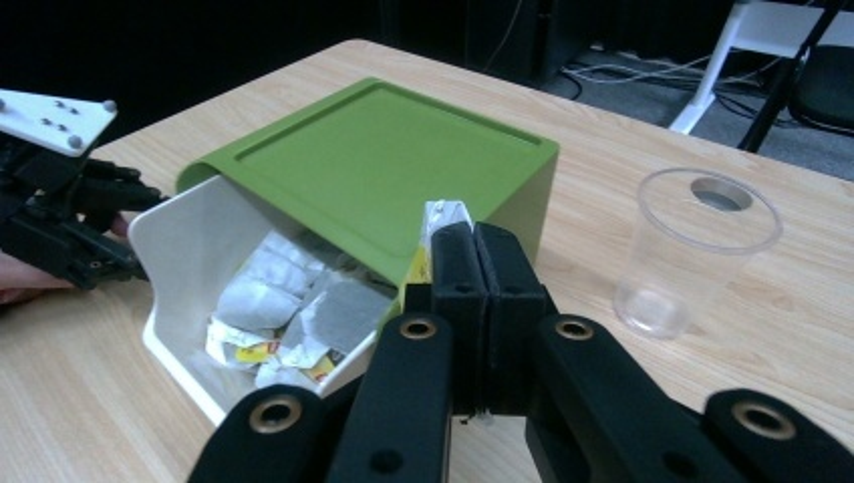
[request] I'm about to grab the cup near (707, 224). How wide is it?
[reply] The true width of the cup near (707, 224) is 6.6 centimetres.
